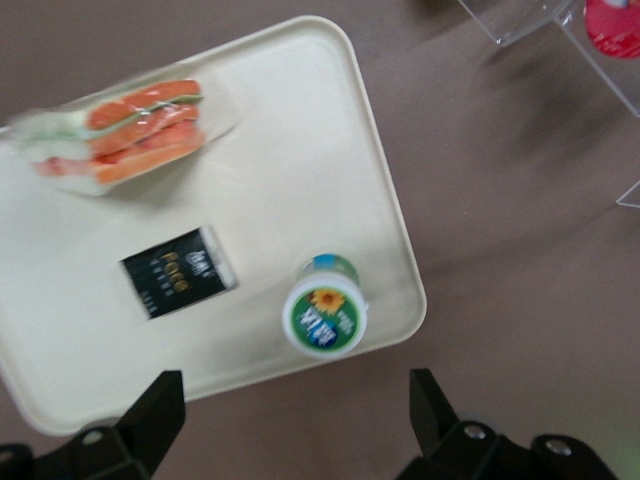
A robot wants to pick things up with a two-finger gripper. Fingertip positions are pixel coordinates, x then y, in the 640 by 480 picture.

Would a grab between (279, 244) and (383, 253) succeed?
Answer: No

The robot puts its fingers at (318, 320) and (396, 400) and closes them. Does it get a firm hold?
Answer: No

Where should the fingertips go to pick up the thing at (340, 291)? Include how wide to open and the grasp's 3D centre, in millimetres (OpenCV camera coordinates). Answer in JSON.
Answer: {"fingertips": [[273, 299], [378, 308]], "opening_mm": 76, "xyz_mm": [1, 45, 277]}

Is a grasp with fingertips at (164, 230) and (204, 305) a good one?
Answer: Yes

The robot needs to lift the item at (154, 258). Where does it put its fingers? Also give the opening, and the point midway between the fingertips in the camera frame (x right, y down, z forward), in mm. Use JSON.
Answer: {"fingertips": [[163, 227], [201, 309]], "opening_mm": 76, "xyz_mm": [-119, 24, 324]}

